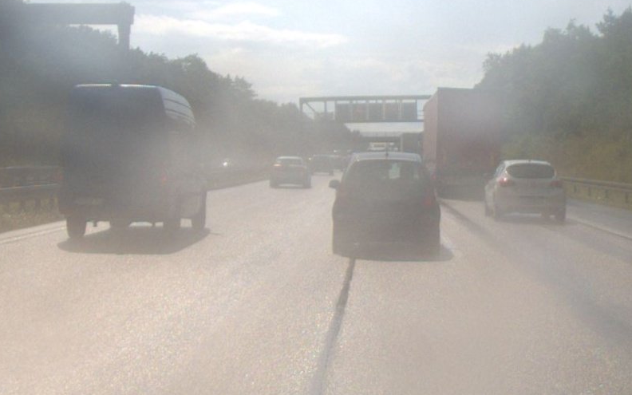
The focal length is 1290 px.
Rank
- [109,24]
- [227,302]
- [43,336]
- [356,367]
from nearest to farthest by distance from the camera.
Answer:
[356,367], [43,336], [227,302], [109,24]

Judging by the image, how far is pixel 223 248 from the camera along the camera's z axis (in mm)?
21580

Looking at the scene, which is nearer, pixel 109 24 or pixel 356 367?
pixel 356 367

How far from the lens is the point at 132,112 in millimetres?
21840

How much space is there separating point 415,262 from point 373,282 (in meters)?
3.22

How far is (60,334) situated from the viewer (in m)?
11.2

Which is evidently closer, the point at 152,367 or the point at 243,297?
the point at 152,367

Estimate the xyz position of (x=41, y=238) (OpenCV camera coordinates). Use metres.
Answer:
(-5.03, 0.70, 24.14)

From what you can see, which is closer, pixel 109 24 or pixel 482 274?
pixel 482 274

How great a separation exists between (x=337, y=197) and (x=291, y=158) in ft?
140

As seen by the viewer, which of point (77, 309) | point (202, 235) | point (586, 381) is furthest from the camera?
point (202, 235)

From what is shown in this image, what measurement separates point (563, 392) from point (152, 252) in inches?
505

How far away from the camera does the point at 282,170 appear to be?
62.1 meters

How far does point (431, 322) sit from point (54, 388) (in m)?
4.53

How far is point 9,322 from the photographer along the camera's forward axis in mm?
11961

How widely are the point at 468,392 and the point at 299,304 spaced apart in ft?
16.7

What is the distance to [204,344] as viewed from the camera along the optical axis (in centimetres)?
1057

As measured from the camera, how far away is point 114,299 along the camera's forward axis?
13.9m

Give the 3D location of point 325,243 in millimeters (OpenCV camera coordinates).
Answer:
(182, 783, 23052)

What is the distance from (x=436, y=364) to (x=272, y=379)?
127 cm

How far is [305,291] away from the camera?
14.9 meters

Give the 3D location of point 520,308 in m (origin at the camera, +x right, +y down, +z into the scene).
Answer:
(2.11, 1.09, 13.21)

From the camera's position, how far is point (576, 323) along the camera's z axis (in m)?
12.0
